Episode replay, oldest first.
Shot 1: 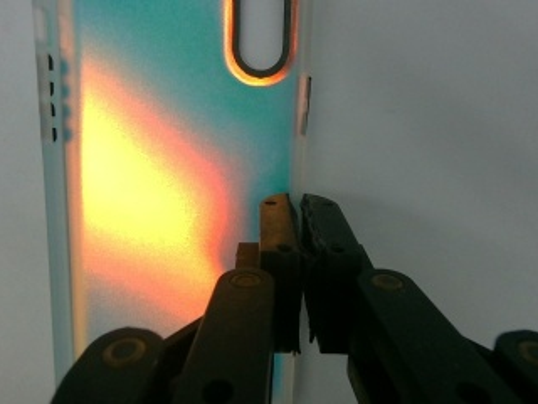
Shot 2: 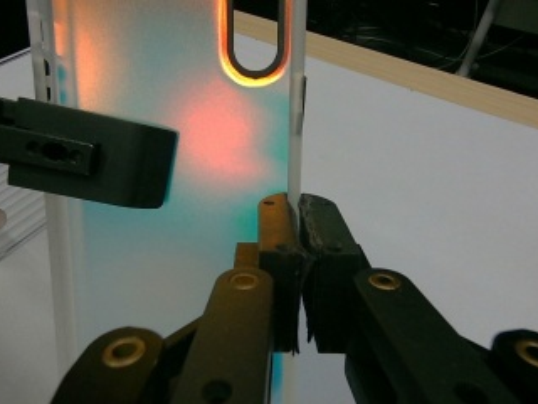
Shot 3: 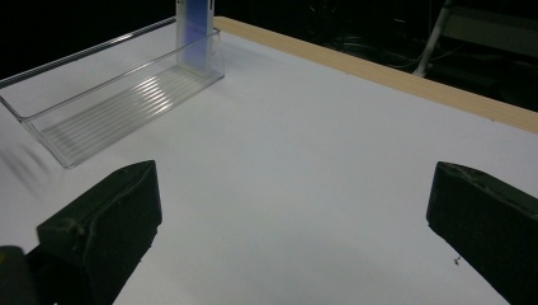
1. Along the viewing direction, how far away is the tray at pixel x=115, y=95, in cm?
39.7 cm.
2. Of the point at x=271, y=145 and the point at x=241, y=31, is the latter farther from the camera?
Yes.
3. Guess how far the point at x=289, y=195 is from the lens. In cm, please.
27.4 cm.
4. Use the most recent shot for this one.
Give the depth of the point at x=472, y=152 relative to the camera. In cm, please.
30.6 cm.
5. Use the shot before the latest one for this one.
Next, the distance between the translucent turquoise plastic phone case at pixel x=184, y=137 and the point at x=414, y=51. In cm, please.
183.2 cm.
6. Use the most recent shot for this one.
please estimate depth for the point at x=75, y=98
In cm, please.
27.2 cm.
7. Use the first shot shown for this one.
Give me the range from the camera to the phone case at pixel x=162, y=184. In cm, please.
10.8 cm.
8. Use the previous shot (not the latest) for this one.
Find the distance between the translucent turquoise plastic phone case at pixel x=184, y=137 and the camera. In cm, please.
9.9 cm.
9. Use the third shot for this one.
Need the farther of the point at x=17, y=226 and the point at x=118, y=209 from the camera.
The point at x=17, y=226.
